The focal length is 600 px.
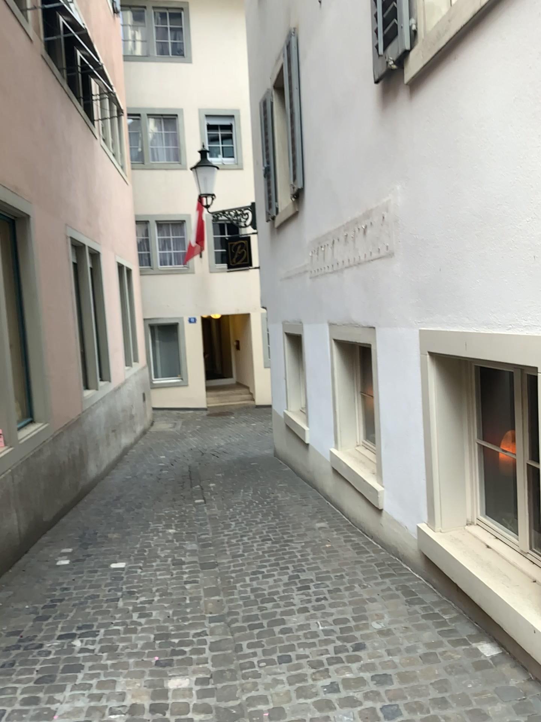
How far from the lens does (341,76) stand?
424cm

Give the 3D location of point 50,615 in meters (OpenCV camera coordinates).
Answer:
(-1.27, 1.52, 3.48)

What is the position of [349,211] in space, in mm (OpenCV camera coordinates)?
(591, -1044, 4438)

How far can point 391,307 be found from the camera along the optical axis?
3.81m

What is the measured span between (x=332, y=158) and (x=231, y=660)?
11.6 ft

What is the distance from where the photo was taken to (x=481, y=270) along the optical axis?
2.67m

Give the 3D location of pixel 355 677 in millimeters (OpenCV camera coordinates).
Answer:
(376, 1420, 2639)

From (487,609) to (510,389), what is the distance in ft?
4.01

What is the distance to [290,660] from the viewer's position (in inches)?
111

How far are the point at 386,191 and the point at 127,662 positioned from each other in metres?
3.02

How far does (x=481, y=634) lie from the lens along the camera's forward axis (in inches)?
112

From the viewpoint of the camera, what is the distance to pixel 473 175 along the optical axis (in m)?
2.67

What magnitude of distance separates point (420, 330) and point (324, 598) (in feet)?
5.35

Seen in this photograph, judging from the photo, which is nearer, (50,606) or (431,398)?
(431,398)

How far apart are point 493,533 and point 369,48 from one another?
2931 mm

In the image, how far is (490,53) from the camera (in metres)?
2.47

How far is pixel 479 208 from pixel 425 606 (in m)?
2.07

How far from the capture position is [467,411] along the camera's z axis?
3.47 meters

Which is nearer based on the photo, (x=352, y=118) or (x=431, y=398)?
(x=431, y=398)

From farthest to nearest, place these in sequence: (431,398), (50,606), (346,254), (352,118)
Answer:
(346,254) > (352,118) > (50,606) > (431,398)

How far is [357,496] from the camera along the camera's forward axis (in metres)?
4.73

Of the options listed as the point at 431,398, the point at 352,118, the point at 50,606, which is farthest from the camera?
the point at 352,118
